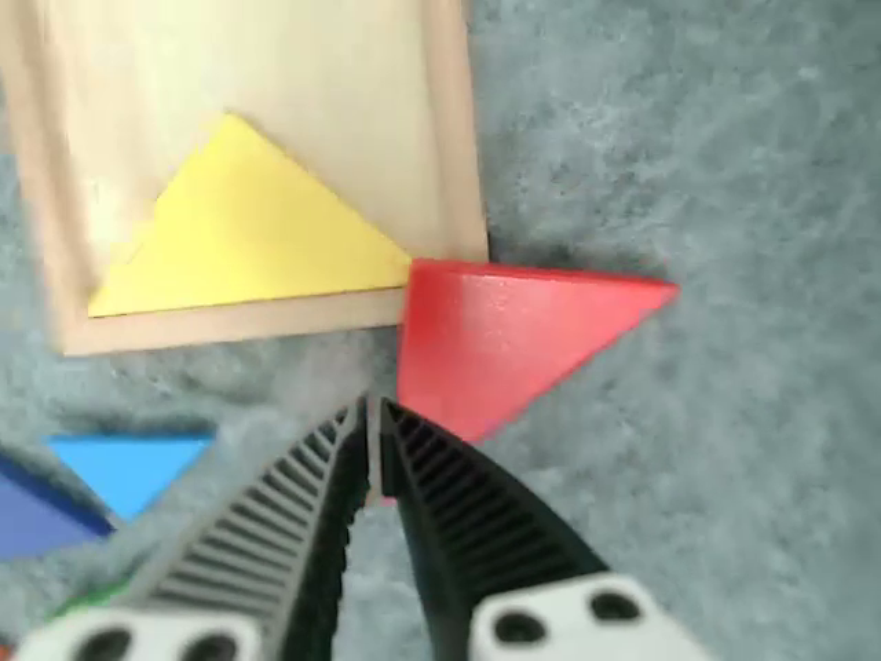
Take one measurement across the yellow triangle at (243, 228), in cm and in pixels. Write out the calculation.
True size ≈ 4.5 cm
Endpoints: (232, 115), (251, 300)
Size in the image = √((251 - 232)² + (300 - 115)²) = 186 px
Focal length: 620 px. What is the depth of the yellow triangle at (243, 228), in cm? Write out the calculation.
Distance from the camera = focal length × true size / size in the image = 620 × 4.5 / 186 = 15.0 cm
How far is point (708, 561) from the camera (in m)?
0.17
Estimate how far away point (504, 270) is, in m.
0.15
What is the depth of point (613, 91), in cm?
14.3
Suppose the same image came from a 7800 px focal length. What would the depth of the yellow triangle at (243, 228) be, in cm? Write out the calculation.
Distance from the camera = focal length × true size / size in the image = 7800 × 4.5 / 186 = 188.7 cm
